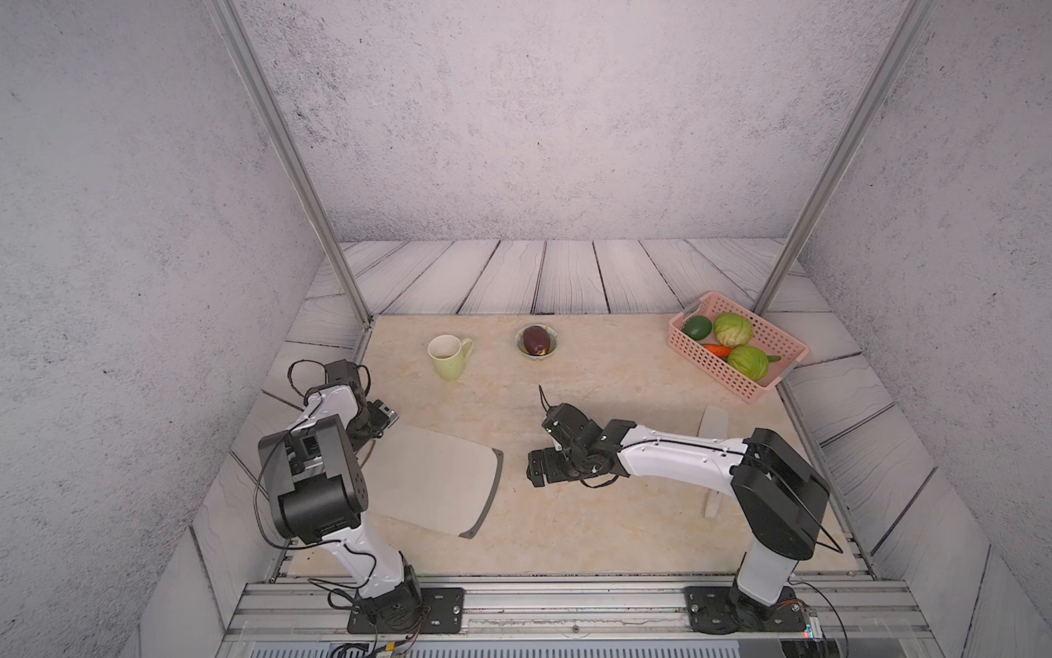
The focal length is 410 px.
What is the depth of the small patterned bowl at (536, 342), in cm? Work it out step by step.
Actual size ≈ 11.6 cm
Edge pixels: (515, 342), (558, 342)
Apparent size = 558 - 515 = 43 px
Depth = focal length * actual size / apparent size = 410 * 11.6 / 43 = 110.6 cm
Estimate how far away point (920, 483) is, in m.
0.741
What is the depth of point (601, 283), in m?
1.185
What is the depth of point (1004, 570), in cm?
60.7
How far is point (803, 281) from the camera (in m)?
1.056
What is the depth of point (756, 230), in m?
1.058
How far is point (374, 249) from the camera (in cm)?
109.6
